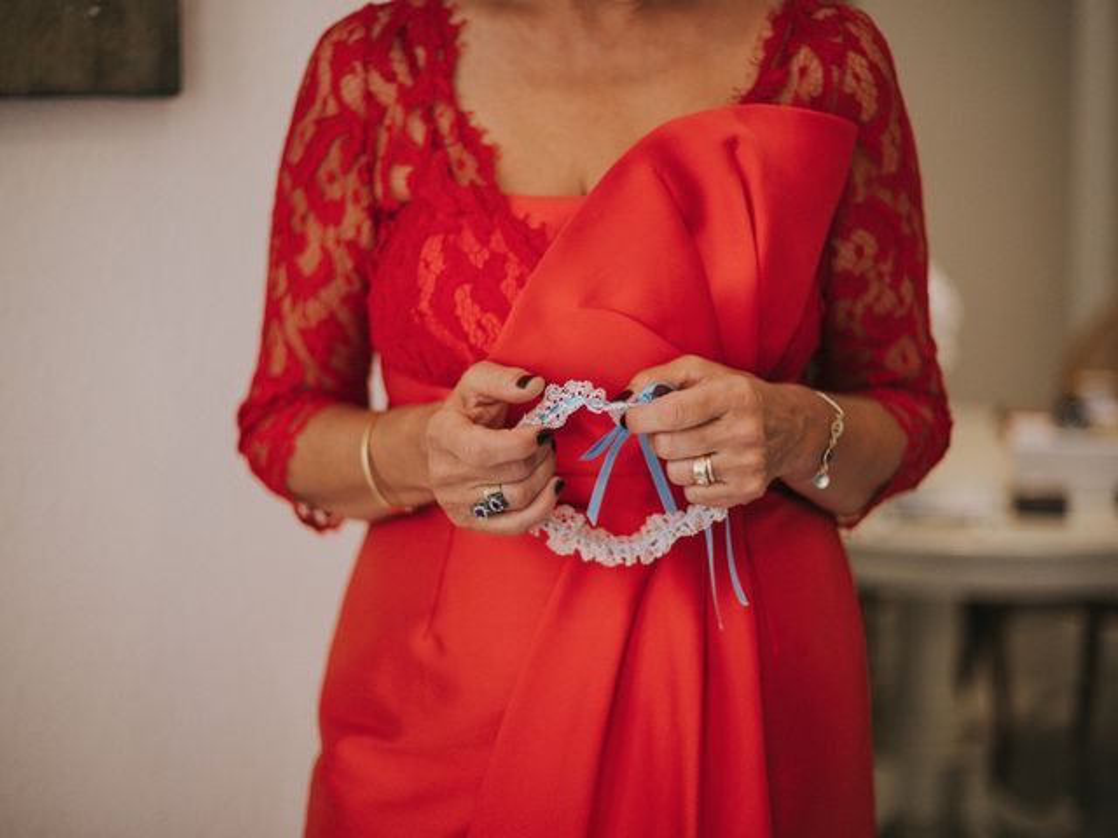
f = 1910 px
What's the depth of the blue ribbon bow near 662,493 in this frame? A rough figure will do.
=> 125 cm.
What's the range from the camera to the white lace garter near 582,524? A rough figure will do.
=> 128 cm.
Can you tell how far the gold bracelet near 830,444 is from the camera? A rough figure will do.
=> 132 cm.
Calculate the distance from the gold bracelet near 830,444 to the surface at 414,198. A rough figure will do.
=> 34 cm.
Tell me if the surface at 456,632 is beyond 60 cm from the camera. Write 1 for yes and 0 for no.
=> 1
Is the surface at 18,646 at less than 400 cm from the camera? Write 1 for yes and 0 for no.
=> 1
